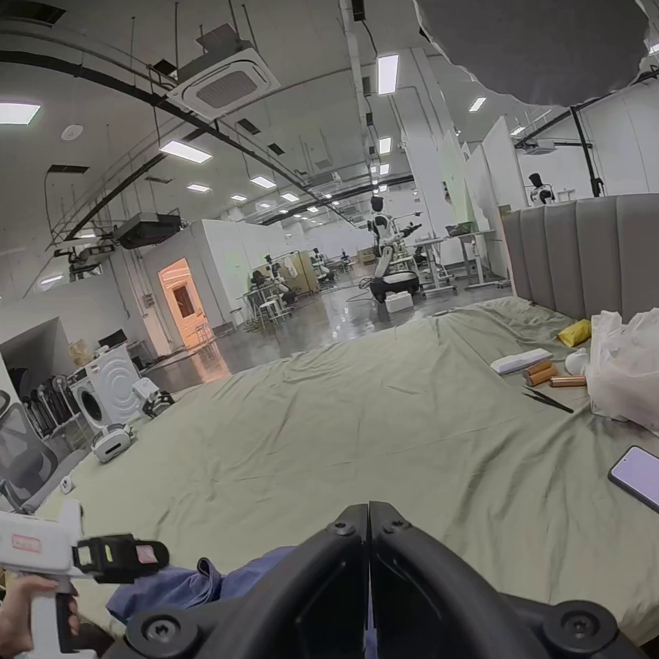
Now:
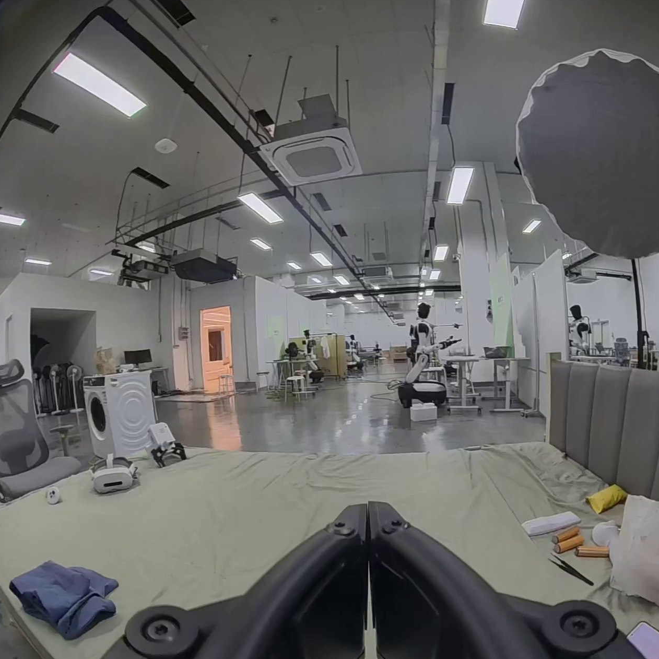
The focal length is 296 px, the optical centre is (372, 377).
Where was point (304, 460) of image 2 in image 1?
[280, 364]
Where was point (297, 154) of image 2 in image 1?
[207, 88]
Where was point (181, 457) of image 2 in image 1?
[170, 403]
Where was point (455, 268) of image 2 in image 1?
[403, 158]
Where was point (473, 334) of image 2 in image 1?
[434, 218]
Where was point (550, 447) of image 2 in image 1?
[517, 299]
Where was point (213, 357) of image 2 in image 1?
[185, 313]
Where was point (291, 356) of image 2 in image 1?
[259, 285]
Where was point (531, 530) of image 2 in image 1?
[500, 369]
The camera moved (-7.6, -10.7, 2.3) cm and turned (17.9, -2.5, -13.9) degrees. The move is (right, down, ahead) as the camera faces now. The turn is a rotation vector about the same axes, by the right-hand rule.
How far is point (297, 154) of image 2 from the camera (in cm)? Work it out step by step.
Match in image 1: (207, 88)
Lens distortion: too large to triangulate
Estimated depth ≈ 279.8 cm
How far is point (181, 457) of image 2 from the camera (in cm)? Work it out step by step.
Match in image 1: (170, 403)
Lens distortion: too large to triangulate
Estimated depth ≈ 116.4 cm
